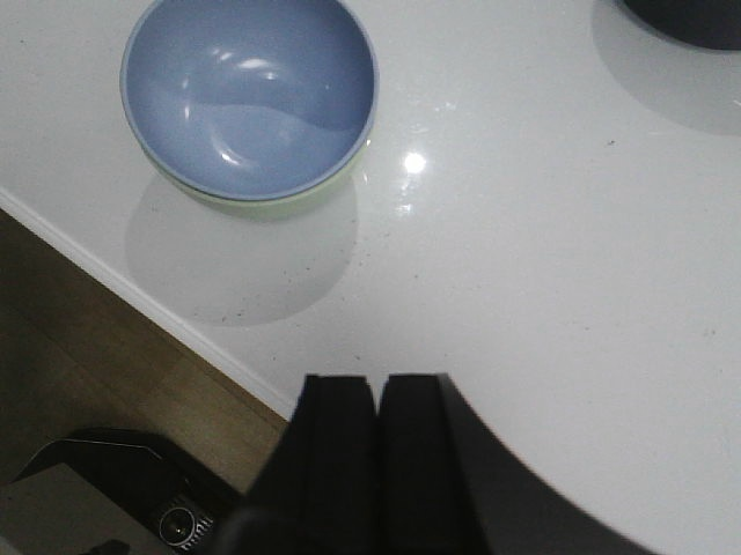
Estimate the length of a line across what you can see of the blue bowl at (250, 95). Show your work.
Physical size ≈ 13.1 cm
Edge pixels: (123, 100), (375, 100)
Size in the image = 375 - 123 = 252 px
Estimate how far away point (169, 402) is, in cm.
102.0
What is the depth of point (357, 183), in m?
0.37
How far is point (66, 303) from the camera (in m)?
1.08
